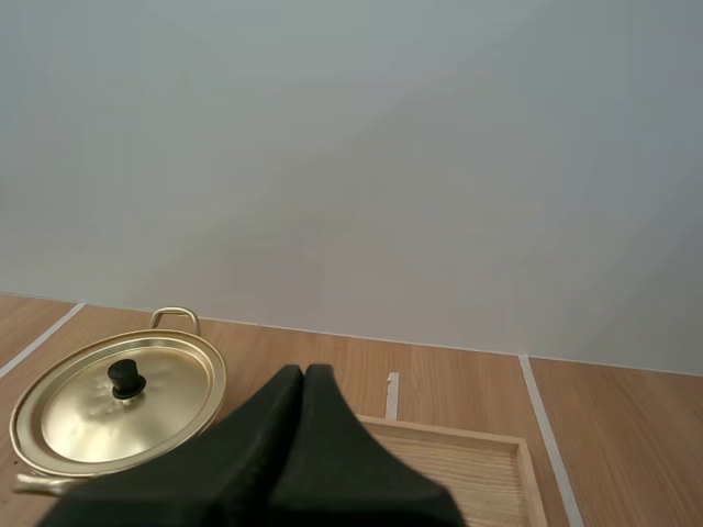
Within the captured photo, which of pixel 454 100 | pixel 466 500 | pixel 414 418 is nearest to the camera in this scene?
pixel 466 500

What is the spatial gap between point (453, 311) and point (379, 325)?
96mm

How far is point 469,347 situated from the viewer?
553 mm

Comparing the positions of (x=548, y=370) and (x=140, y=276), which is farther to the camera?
(x=140, y=276)

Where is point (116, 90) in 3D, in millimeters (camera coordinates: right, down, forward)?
(-243, -182, 431)

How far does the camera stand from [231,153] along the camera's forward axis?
451mm

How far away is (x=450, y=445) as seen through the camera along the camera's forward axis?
1.361 ft

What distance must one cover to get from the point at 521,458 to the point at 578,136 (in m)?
0.305

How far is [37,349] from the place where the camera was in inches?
20.54

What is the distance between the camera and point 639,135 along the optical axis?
38.7 cm

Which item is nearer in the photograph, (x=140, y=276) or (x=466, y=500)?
(x=466, y=500)

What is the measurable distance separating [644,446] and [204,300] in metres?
0.537

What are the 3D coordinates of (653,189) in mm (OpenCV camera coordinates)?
(291, -77, 411)

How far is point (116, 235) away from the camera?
1.752 feet

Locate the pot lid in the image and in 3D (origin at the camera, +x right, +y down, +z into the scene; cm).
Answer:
(66, 412), at (-24.1, 12.1, 35.3)

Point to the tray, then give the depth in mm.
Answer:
[488, 468], 395 mm

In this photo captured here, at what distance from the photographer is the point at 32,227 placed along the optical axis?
547 millimetres

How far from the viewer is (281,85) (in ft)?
1.330

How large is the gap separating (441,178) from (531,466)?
0.285 meters
